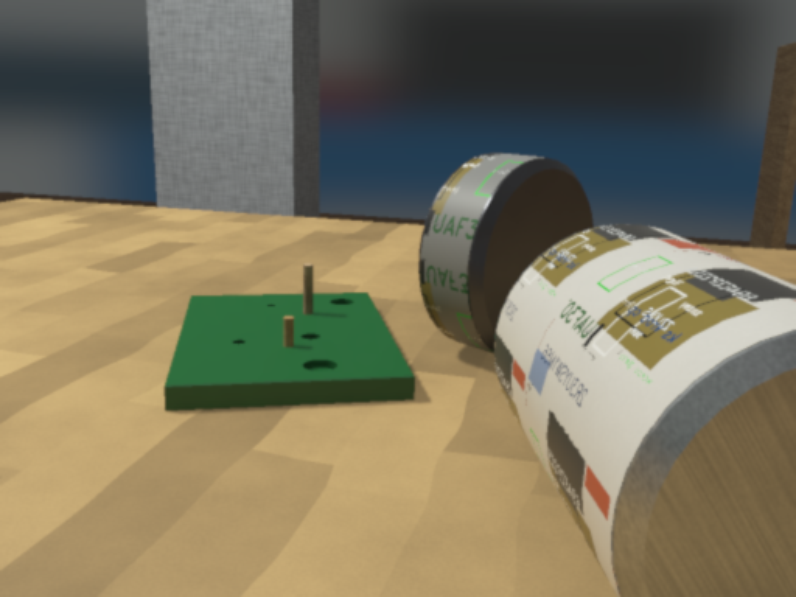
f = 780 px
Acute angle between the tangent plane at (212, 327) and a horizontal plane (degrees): 0 degrees
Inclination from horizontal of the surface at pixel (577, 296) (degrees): 47 degrees
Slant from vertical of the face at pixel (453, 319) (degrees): 32 degrees
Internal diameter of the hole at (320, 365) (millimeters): 13 millimetres
